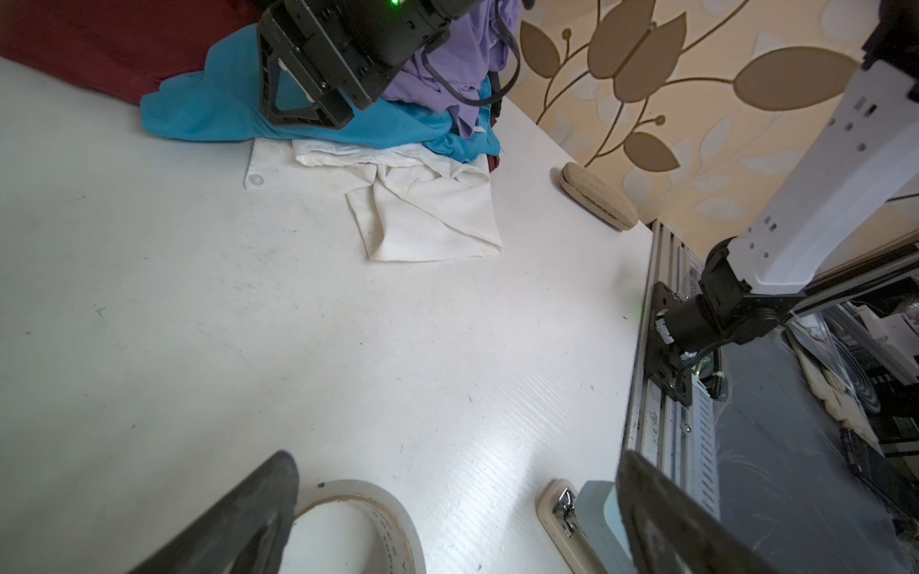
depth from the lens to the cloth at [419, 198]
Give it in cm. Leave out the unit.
35.4
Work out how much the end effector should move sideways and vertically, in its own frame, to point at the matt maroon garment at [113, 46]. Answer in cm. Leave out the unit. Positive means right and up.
(-28.1, 13.3)
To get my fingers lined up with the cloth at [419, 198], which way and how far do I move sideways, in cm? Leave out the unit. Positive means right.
-3.9
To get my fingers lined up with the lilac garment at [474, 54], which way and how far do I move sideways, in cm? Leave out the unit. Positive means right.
2.4
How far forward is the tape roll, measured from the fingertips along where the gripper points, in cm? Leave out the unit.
5.2
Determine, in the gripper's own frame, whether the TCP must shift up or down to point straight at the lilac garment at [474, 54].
up
